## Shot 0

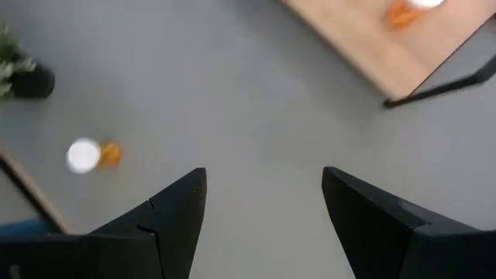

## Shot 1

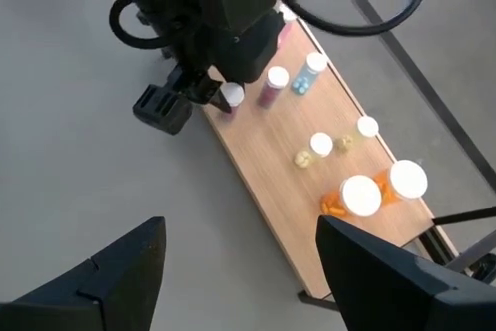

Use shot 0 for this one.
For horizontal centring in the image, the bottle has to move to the left.
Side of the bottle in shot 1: right.
